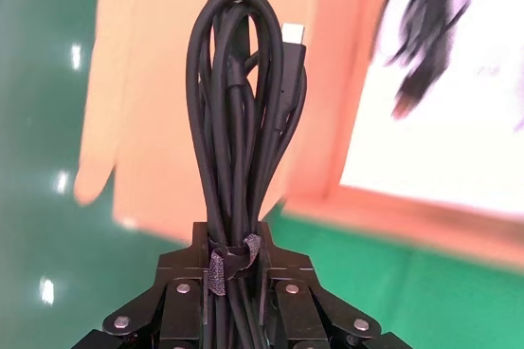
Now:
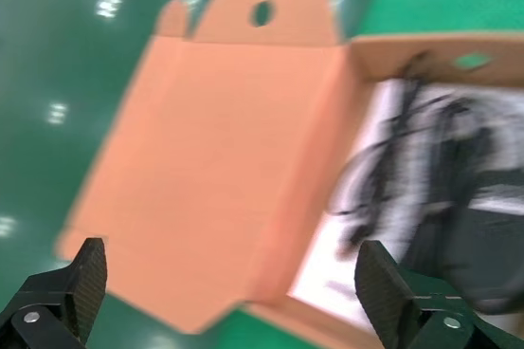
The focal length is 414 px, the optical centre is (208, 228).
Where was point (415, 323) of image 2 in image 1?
on the gripper
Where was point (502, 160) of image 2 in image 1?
out of view
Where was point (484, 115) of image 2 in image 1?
out of view
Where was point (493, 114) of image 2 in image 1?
out of view
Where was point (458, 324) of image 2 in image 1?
on the gripper
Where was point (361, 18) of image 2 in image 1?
out of view
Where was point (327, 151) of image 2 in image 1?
out of view
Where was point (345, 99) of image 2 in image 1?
out of view
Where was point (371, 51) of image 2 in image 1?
out of view
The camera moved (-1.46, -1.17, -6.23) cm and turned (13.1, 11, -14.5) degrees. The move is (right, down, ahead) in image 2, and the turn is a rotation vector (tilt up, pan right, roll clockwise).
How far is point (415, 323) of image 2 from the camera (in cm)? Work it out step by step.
Match in image 1: it moves with the camera, so can't triangulate
Estimated depth: about 11.4 cm
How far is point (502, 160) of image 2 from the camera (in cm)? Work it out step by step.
Match in image 1: out of view, so can't triangulate
Estimated depth: about 28.5 cm
